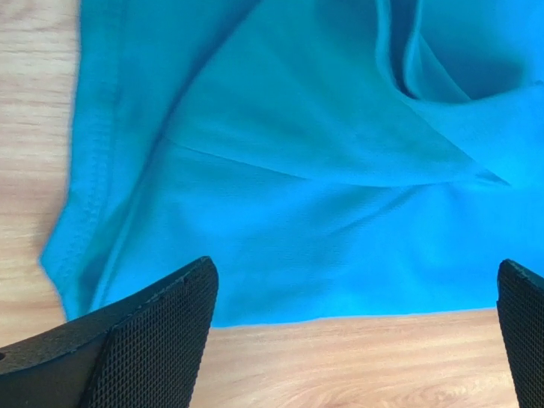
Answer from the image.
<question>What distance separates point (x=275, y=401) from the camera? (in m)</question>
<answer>About 0.282 m from the camera.</answer>
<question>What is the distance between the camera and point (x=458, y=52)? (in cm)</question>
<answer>Roughly 20.1 cm from the viewpoint.</answer>
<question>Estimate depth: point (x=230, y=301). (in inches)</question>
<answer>9.5 in or so.</answer>
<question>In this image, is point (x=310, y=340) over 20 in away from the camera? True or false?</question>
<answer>False.</answer>
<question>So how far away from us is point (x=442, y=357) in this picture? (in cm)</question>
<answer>29.6 cm or so.</answer>
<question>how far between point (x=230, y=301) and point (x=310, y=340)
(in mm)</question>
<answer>approx 55 mm</answer>
